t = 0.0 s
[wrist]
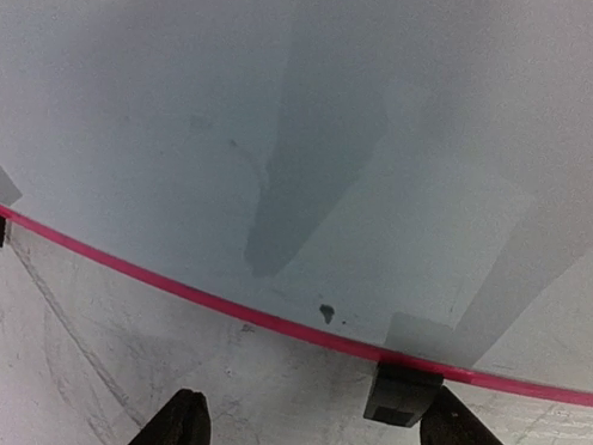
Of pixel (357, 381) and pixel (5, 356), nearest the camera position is pixel (357, 381).
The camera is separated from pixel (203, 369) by 0.125 m.
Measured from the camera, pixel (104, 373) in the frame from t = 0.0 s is 0.134 m away.
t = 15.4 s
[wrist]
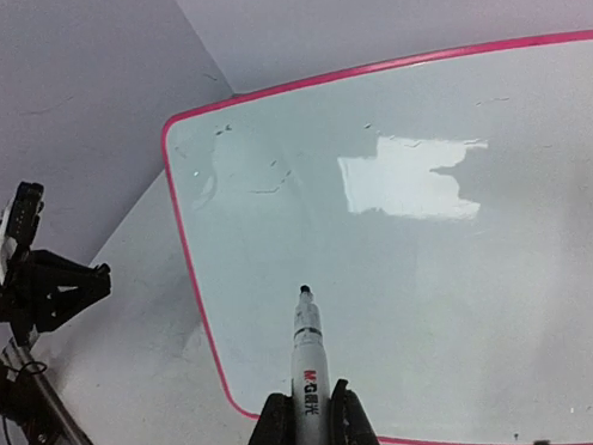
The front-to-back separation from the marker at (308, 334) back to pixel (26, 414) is 0.398 m.
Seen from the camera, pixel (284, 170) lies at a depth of 0.289 m.
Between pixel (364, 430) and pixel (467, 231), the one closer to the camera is pixel (364, 430).
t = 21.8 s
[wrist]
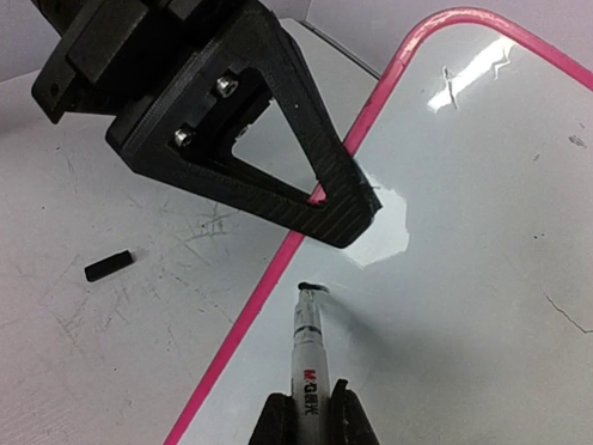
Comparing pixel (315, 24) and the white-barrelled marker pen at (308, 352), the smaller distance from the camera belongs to the white-barrelled marker pen at (308, 352).
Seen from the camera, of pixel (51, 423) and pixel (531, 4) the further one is pixel (531, 4).
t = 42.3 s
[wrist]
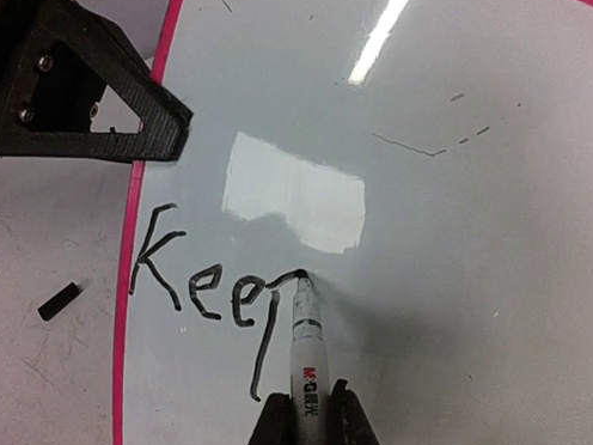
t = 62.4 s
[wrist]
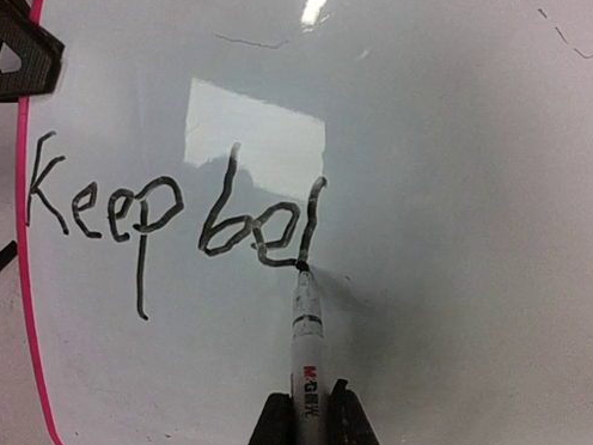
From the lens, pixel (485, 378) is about 0.145 m away.
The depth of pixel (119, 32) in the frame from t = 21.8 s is 0.097 m.
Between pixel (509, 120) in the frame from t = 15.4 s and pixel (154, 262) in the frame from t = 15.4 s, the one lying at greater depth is pixel (154, 262) in the frame from t = 15.4 s.
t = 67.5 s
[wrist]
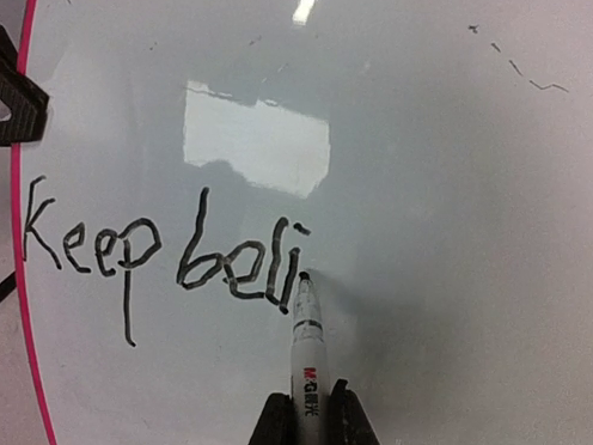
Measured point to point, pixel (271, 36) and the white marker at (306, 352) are 0.106 m apart.
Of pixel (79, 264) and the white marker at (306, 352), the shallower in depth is the white marker at (306, 352).
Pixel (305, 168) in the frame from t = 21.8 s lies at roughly 0.447 m from the camera.
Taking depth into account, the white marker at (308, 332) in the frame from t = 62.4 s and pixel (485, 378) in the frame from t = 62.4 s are 0.082 m apart.
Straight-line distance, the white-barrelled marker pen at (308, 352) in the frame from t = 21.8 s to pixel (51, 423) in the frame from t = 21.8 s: 0.235 m.
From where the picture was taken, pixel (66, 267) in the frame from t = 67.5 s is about 0.165 m away.
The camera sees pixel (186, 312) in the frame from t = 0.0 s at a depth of 0.127 m.
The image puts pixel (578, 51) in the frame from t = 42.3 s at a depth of 0.106 m.
